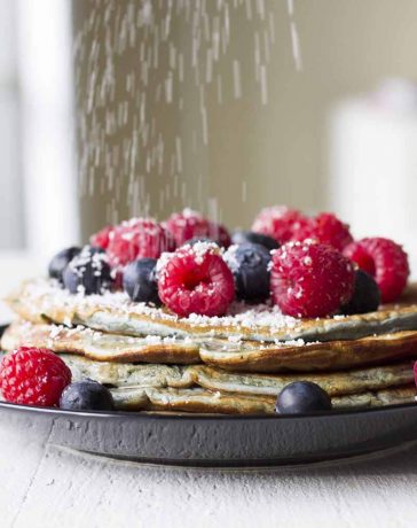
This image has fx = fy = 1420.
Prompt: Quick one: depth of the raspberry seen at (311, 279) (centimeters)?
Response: 35.1 centimetres

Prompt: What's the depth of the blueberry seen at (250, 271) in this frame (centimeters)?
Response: 36.6 centimetres

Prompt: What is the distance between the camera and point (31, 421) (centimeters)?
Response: 31.5 centimetres

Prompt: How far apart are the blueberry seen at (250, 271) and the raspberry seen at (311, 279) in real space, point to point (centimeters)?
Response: 2.1 centimetres

